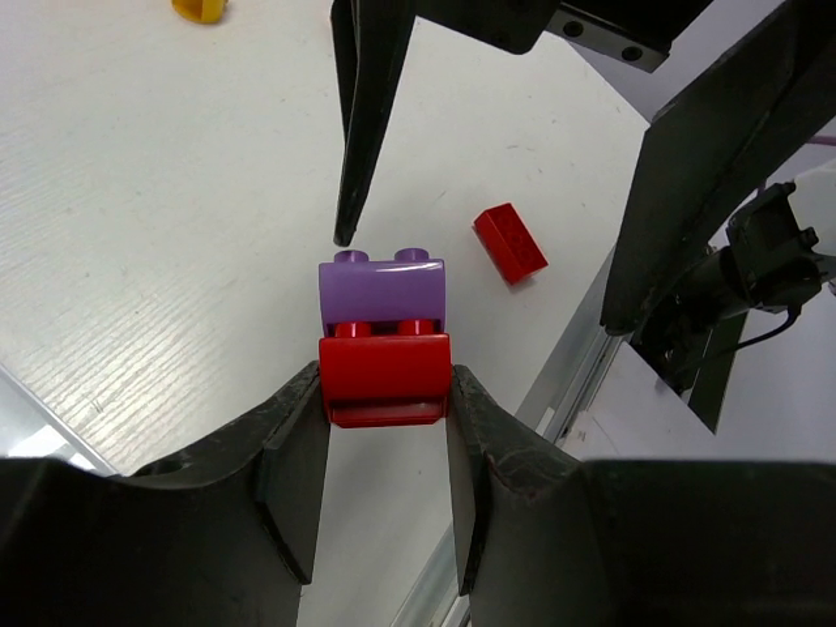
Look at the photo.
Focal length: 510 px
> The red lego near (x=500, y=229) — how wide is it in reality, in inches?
1.5in.
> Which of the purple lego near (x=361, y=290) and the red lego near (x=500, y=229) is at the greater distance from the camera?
The red lego.
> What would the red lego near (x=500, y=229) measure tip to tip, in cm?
6.6cm.
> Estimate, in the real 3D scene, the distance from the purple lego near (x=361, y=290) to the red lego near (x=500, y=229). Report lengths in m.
0.321m.
